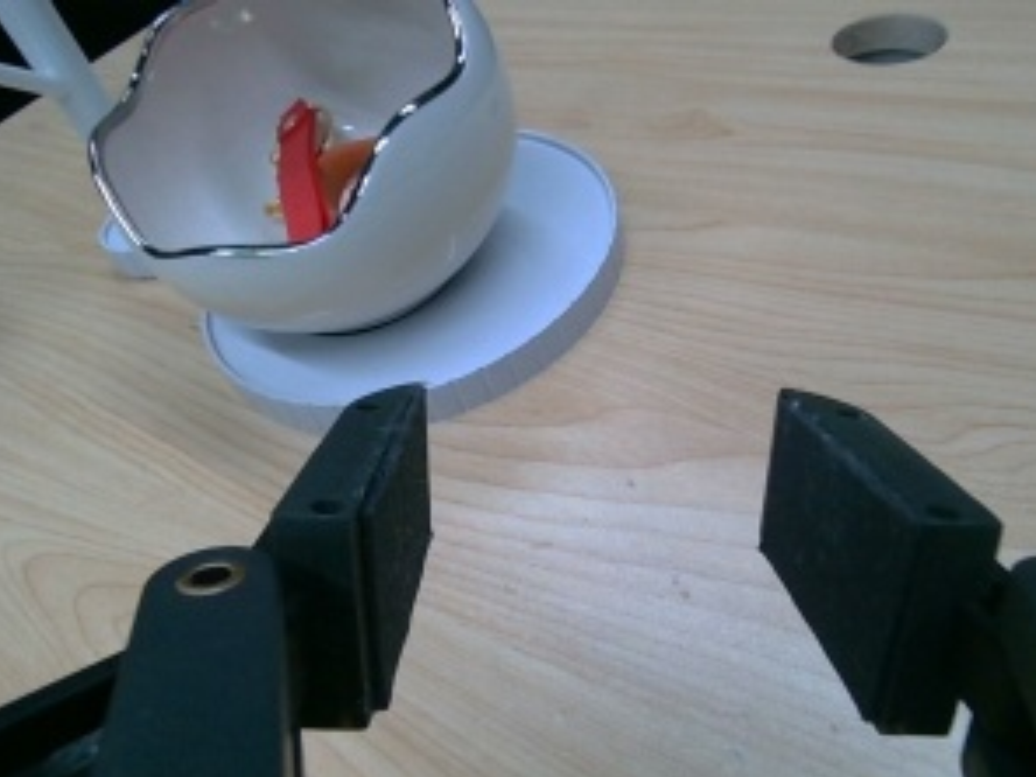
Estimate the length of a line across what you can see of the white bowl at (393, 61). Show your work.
Physical span ≈ 13.2 cm
Edge pixels: (92, 166), (509, 166)
Span in the image = 509 − 92 = 417 px
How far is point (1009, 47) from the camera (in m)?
0.330
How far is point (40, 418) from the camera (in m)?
0.302
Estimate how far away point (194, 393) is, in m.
0.292
